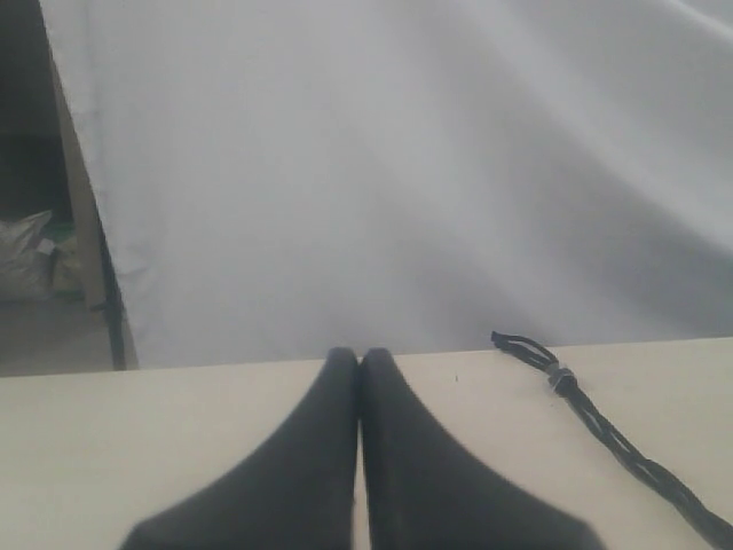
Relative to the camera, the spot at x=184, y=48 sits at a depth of 727 millimetres.
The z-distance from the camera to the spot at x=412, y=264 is 834 millimetres.
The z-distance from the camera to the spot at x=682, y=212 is 828 millimetres.
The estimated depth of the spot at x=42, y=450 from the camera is 528 millimetres.
